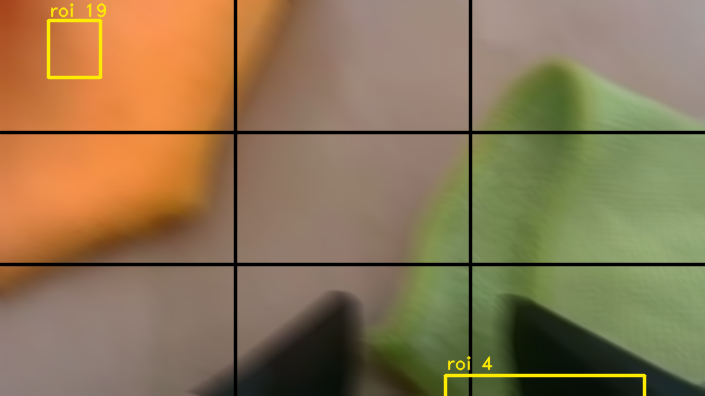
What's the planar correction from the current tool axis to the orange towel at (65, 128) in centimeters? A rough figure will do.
left: 8, then up: 4
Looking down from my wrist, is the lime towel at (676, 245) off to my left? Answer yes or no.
No
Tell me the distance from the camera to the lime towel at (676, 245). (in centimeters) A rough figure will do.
12
